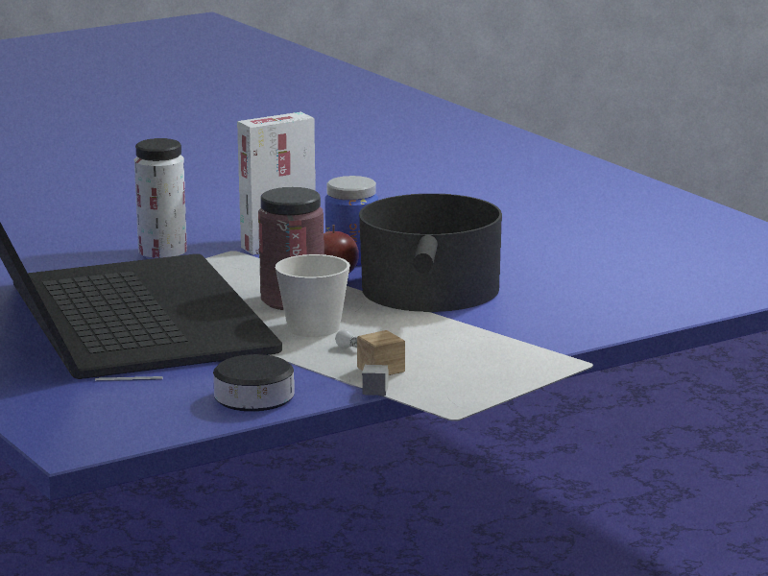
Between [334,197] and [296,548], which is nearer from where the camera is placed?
[334,197]

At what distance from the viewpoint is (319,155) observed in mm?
3397

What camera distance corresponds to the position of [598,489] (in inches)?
148.71

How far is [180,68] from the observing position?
391.4cm

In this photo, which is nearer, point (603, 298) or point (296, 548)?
point (603, 298)

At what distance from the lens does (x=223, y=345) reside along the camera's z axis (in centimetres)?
260.5

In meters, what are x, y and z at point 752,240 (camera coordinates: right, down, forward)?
(0.470, -0.061, 2.994)

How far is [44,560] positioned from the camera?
139.51 inches

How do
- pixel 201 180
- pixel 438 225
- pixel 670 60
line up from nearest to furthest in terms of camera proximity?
pixel 438 225 → pixel 201 180 → pixel 670 60

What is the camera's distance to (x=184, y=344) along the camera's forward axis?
2.609m

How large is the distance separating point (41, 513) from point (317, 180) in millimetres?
803

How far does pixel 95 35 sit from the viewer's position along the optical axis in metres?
4.163

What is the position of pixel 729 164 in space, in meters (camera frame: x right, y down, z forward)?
(0.749, -0.268, 5.090)

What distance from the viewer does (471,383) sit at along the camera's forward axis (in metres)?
2.519

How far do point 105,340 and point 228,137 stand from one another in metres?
0.921

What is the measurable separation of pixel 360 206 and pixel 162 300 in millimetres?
288

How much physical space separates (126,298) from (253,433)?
16.07 inches
